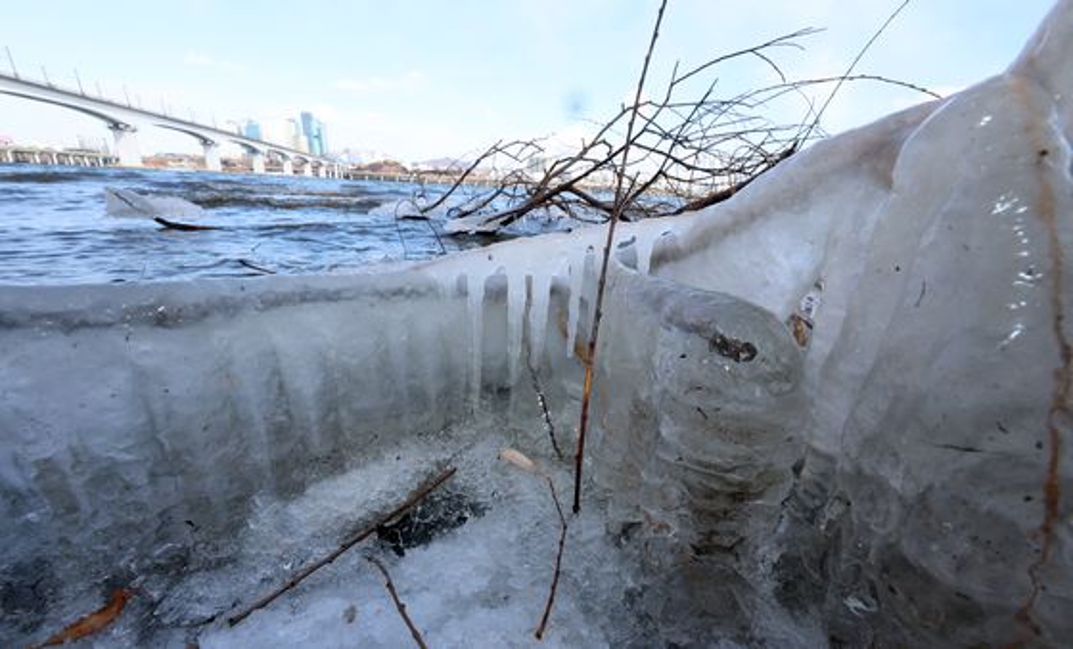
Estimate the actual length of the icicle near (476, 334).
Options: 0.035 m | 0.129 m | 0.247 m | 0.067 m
0.129 m
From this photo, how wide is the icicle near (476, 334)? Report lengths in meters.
0.013 m.
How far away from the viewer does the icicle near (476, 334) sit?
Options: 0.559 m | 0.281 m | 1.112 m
0.559 m
